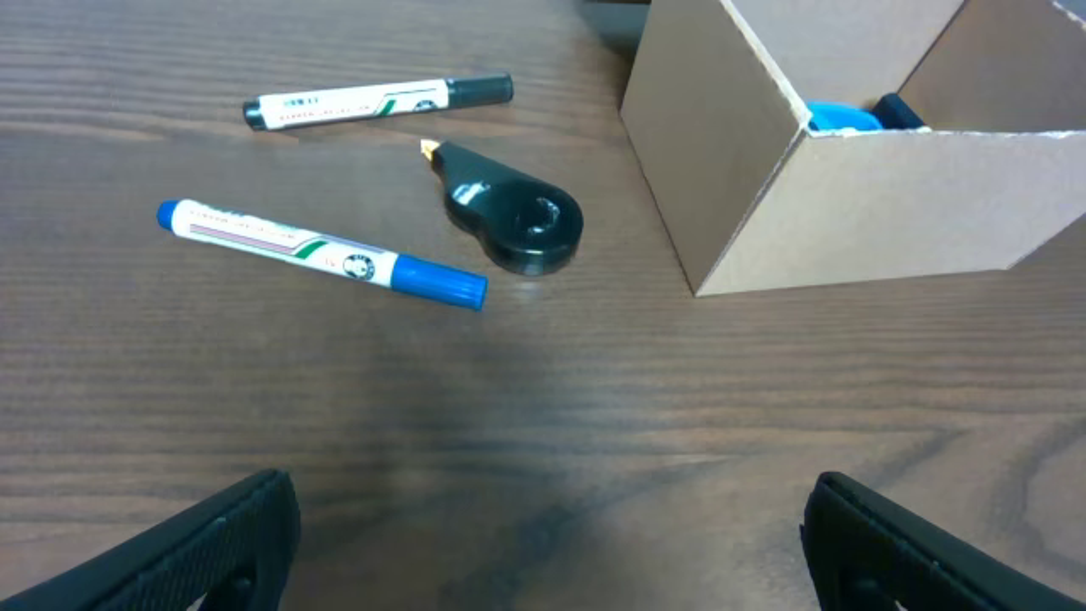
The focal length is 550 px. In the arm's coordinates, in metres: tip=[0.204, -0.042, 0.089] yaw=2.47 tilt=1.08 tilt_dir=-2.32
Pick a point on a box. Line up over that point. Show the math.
Box: at (801, 206)
Where the gripper would land: (494, 593)
Offset right in the picture ~ 0.106 m
Offset up in the picture ~ 0.127 m
Picture right, in the arm's axes = (cos(yaw), sin(yaw)) = (cos(2.47), sin(2.47)) = (-0.783, 0.622)
Picture up, in the arm's axes = (-sin(yaw), cos(yaw)) = (-0.622, -0.783)
Move = offset right * picture right + offset up * picture up = 0.106 * (-0.783, 0.622) + 0.127 * (-0.622, -0.783) = (-0.162, -0.034) m
Goal = tip + move = (0.204, -0.042) + (-0.162, -0.034) = (0.042, -0.076) m
Distance to move = sqrt((-0.162)**2 + (-0.034)**2) = 0.166 m
Lined up already (within 0.02 m)? 0.166 >= 0.02, so no
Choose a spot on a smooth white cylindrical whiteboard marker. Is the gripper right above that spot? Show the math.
Smooth white cylindrical whiteboard marker: at (280, 111)
Where the gripper would land: (494, 593)
Offset right in the picture ~ -0.119 m
Offset up in the picture ~ 0.207 m
Picture right, in the arm's axes = (cos(yaw), sin(yaw)) = (cos(2.47), sin(2.47)) = (-0.783, 0.622)
Picture up, in the arm's axes = (-sin(yaw), cos(yaw)) = (-0.622, -0.783)
Move = offset right * picture right + offset up * picture up = -0.119 * (-0.783, 0.622) + 0.207 * (-0.622, -0.783) = (-0.036, -0.236) m
Goal = tip + move = (0.204, -0.042) + (-0.036, -0.236) = (0.168, -0.278) m
Distance to move = sqrt((-0.036)**2 + (-0.236)**2) = 0.239 m
Lined up (within 0.02 m)? 0.239 >= 0.02, so no
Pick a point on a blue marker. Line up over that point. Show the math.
Blue marker: at (212, 226)
Where the gripper would land: (494, 593)
Offset right in the picture ~ -0.125 m
Offset up in the picture ~ 0.129 m
Picture right, in the arm's axes = (cos(yaw), sin(yaw)) = (cos(2.47), sin(2.47)) = (-0.783, 0.622)
Picture up, in the arm's axes = (-sin(yaw), cos(yaw)) = (-0.622, -0.783)
Move = offset right * picture right + offset up * picture up = -0.125 * (-0.783, 0.622) + 0.129 * (-0.622, -0.783) = (0.018, -0.179) m
Goal = tip + move = (0.204, -0.042) + (0.018, -0.179) = (0.222, -0.221) m
Distance to move = sqrt(0.018**2 + (-0.179)**2) = 0.180 m
Lined up already (within 0.02 m)? 0.180 >= 0.02, so no
